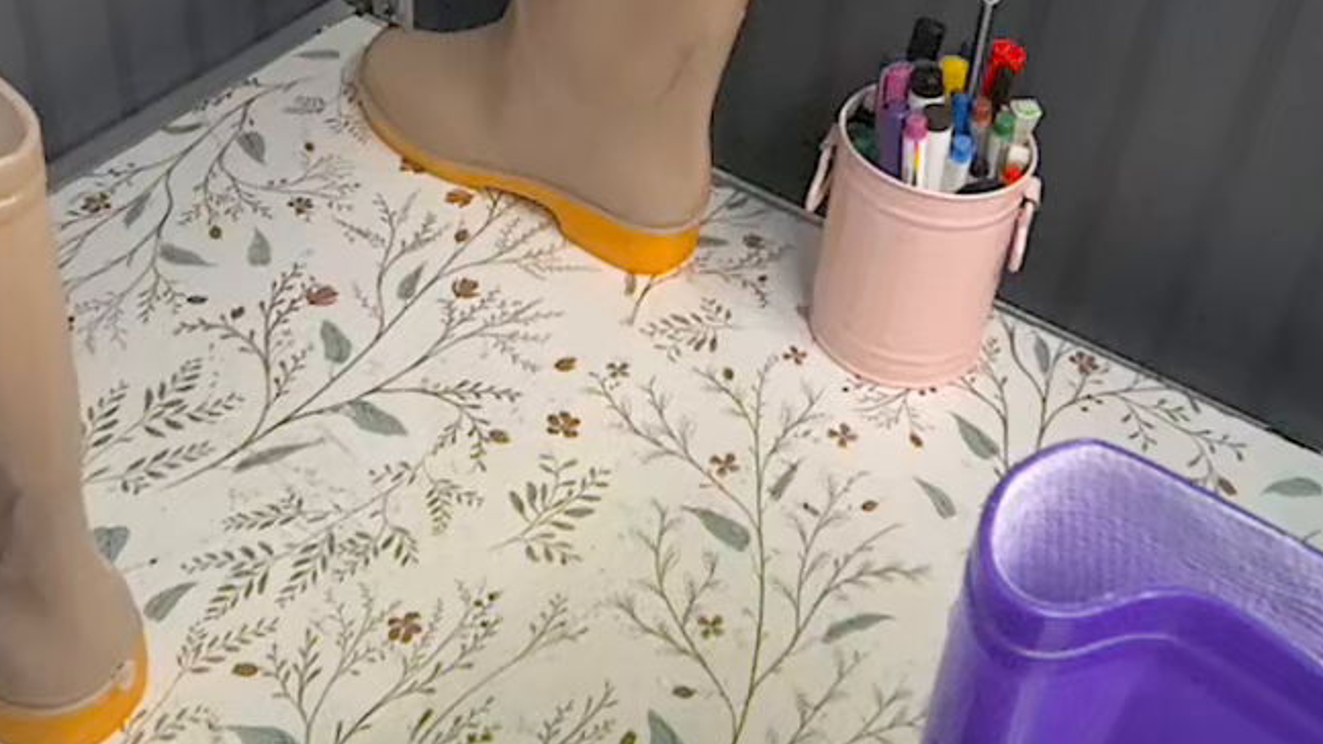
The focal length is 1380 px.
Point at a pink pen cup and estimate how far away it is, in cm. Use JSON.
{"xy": [913, 262], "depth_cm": 65.5}
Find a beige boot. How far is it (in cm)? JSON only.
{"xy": [559, 101], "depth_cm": 73.0}
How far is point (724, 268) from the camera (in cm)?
75.9
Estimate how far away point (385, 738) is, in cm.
52.7
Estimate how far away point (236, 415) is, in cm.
64.6
